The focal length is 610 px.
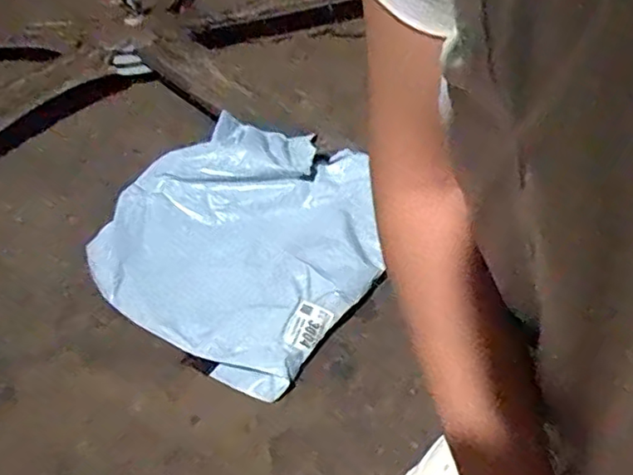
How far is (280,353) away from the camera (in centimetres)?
64.8

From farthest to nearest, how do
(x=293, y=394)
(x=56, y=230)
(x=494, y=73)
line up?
(x=56, y=230) > (x=293, y=394) > (x=494, y=73)

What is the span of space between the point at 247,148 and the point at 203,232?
13.3cm

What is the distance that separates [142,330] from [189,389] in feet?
0.351

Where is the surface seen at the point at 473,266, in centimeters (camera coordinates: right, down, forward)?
(8.5, 1.6, 33.4)

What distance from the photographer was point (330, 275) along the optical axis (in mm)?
718

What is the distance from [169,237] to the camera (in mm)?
789

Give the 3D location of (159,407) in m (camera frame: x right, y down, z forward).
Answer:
(-0.164, 0.178, 0.634)

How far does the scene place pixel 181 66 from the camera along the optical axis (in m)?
1.261

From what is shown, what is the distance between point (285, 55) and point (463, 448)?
3.869ft

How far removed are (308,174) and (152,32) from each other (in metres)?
0.607

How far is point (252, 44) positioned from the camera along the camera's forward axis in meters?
1.365

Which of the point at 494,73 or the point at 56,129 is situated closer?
the point at 494,73

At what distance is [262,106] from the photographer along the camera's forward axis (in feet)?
4.502

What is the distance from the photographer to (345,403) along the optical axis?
62.2cm

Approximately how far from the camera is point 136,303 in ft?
2.410

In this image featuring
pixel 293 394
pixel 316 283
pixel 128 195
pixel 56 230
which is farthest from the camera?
pixel 56 230

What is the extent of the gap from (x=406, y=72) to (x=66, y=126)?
933 mm

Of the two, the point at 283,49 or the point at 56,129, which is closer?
the point at 56,129

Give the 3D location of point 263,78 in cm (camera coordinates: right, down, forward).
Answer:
(-11.7, -34.9, 137.5)

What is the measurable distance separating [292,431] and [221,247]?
0.896ft

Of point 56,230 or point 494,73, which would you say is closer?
point 494,73

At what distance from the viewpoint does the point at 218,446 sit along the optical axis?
59.6 cm
